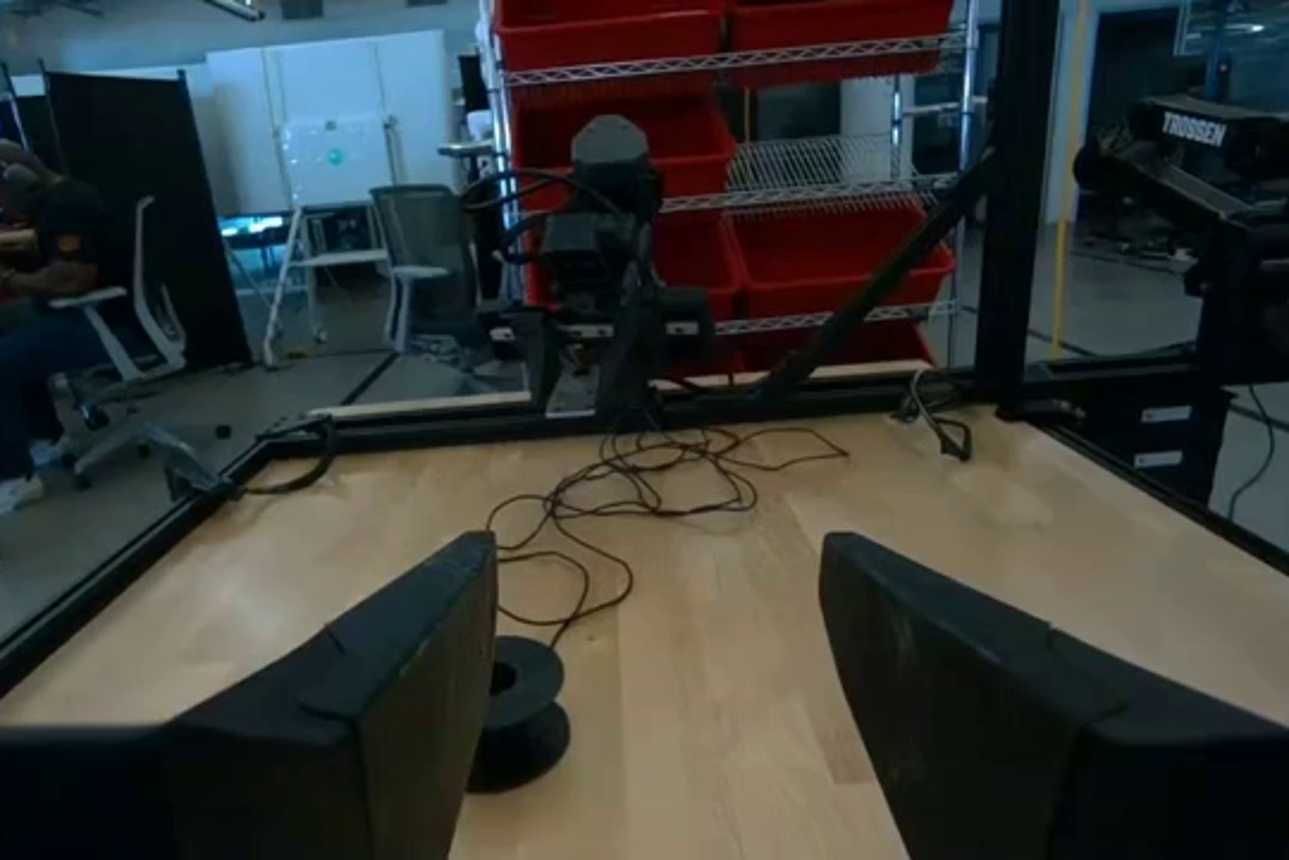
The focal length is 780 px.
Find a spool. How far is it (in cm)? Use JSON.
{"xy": [523, 744], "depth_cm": 34.2}
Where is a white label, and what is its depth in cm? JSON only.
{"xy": [1170, 457], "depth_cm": 69.5}
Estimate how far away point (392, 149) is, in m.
3.744
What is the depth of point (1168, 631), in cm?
38.6
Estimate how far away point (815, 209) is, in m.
1.687
